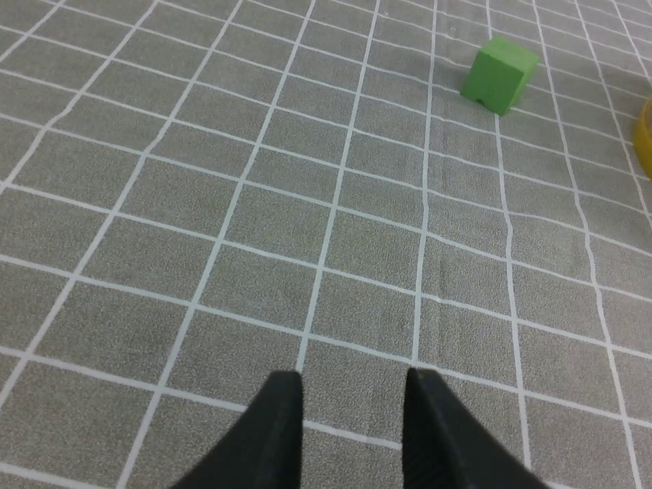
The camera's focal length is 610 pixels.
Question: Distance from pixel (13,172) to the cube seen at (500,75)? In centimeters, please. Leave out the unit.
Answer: 29.6

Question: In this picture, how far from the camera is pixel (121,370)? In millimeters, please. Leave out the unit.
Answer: 221

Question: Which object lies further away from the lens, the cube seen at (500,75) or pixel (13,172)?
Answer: cube seen at (500,75)

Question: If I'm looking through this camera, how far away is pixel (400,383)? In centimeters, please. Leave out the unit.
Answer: 24.6

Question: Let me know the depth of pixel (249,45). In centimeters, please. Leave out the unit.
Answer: 40.0

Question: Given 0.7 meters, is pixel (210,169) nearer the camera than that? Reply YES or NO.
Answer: YES.

